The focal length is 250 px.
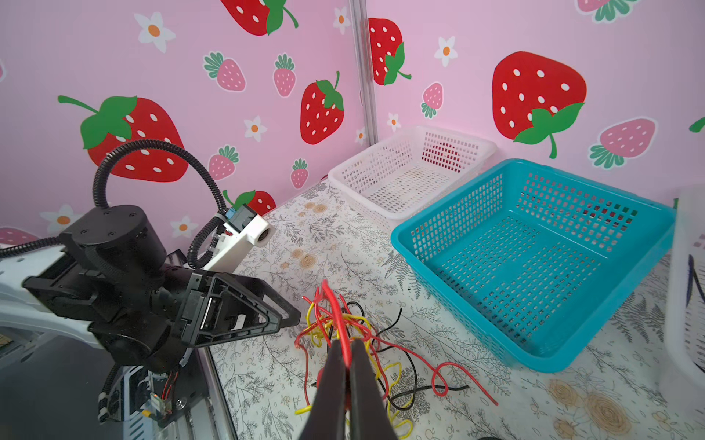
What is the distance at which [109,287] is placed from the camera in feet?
0.897

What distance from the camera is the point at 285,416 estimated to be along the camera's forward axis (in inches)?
13.74

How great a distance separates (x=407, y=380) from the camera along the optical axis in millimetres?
354

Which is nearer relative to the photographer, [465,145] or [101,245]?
[101,245]

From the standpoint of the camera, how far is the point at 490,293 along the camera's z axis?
42.5 centimetres

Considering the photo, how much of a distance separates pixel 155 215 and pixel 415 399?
671mm

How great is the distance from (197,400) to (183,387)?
0.111 ft

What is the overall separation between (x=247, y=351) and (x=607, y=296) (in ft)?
1.693

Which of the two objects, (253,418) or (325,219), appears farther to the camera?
(325,219)

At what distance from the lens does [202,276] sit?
10.00 inches

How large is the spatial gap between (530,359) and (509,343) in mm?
21

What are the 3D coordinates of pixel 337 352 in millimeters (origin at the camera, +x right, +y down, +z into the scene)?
(-4, 44, 84)

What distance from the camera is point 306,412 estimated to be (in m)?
0.348

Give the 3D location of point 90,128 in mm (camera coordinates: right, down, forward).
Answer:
(-510, -159, 487)

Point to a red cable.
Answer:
(335, 310)

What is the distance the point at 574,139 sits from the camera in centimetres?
49.8

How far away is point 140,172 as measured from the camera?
0.560 m

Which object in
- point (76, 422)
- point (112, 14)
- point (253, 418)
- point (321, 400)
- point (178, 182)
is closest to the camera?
point (321, 400)
